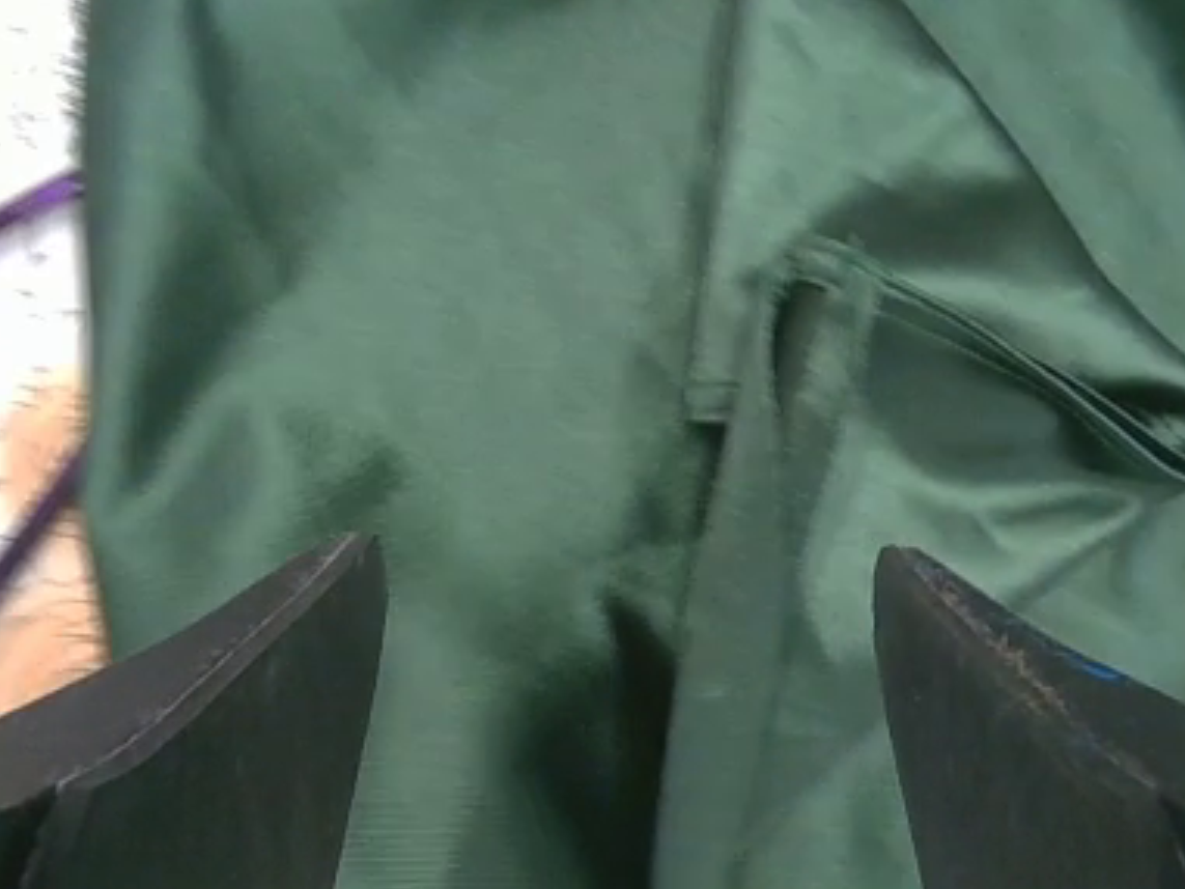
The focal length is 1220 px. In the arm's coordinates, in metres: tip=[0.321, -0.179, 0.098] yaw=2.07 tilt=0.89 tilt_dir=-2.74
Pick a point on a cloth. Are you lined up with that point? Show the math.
Cloth: pixel (676, 172)
Going straight down, the gripper lands at: (576, 525)
Gap right in the picture ≈ 0.018 m
Gap up in the picture ≈ 0.066 m
Picture right, in the arm's axes = (cos(yaw), sin(yaw)) = (cos(2.07), sin(2.07)) = (-0.479, 0.878)
Picture up, in the arm's axes = (-sin(yaw), cos(yaw)) = (-0.878, -0.479)
Move = gap right × picture right + gap up × picture up = 0.018 × (-0.479, 0.878) + 0.066 × (-0.878, -0.479) = (-0.067, -0.016) m
Goal = tip + move = (0.321, -0.179) + (-0.067, -0.016) = (0.254, -0.195) m
Length of the move = √((-0.067)² + (-0.016)²) = 0.069 m
Lined up (within 0.02 m)? 0.069 ≥ 0.02, so no
